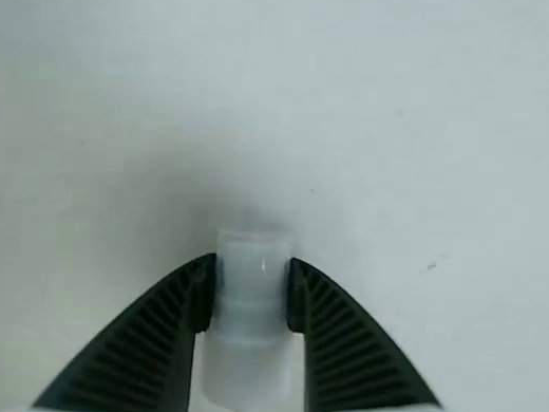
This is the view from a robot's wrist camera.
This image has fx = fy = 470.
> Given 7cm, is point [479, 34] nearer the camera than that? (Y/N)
N
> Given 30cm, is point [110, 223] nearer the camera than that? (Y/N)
Y
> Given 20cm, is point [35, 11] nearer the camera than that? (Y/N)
Y
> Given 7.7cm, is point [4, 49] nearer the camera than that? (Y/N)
N
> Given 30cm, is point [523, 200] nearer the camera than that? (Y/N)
Y
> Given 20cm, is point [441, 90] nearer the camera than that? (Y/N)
Y
